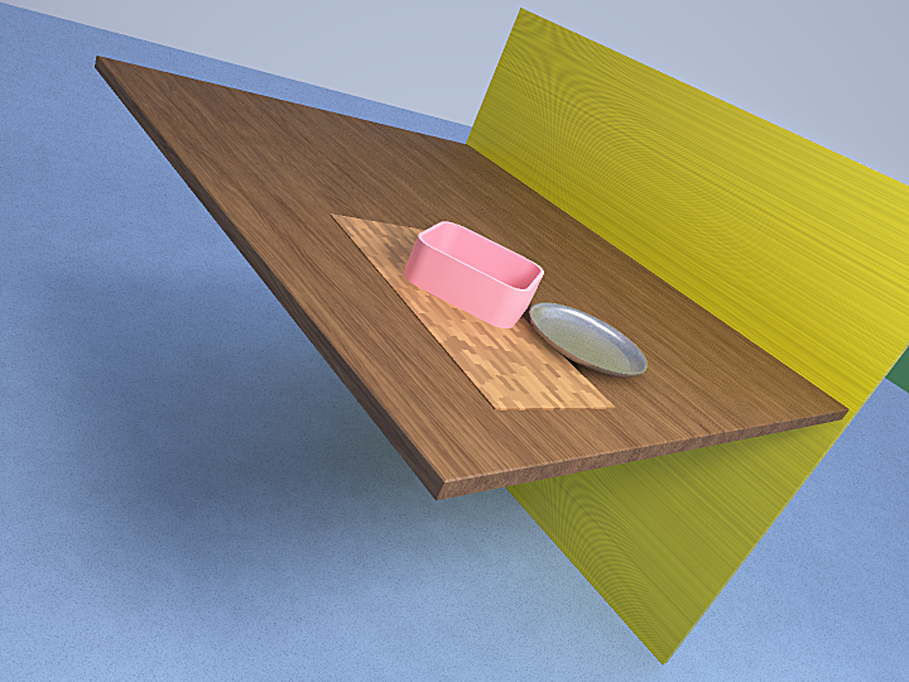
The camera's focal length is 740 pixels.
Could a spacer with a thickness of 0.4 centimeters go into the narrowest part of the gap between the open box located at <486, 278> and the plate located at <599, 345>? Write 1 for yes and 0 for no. 1
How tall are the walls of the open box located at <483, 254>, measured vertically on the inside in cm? 5.8 centimeters.
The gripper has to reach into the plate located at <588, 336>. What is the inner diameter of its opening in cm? 19.3 centimeters.
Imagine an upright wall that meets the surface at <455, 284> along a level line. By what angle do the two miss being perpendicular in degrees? 90 degrees.
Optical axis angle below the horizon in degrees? 25 degrees.
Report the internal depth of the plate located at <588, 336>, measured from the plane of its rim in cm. 1.5 centimeters.
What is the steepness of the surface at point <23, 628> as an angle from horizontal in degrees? 0 degrees.
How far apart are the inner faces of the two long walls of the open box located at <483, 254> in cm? 15.3 centimeters.
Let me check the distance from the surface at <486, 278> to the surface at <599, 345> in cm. 23.2 centimeters.
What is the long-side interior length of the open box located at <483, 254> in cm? 17.4 centimeters.
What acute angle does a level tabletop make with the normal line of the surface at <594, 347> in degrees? 90 degrees.
